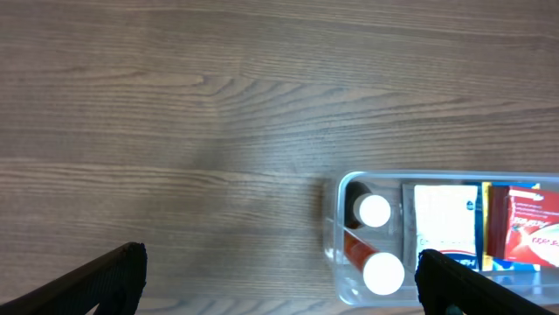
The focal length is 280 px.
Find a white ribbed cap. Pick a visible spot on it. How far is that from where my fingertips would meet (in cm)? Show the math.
Where the fingertips would meet: at (277, 258), depth ≈ 9.5 cm
White ribbed cap: at (383, 269), depth ≈ 23.3 cm
Forward = object depth - fingertip depth = 23.3 - 9.5 = 13.8 cm
Right of the fingertips ≈ 8.5 cm
Down from the fingertips ≈ 5.8 cm
Total distance = √(forward² + right² + down²) = √(13.8² + 8.5² + 5.8²) = 17.2 cm
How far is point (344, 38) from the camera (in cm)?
39.0
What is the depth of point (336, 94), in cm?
38.4
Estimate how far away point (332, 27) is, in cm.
38.9
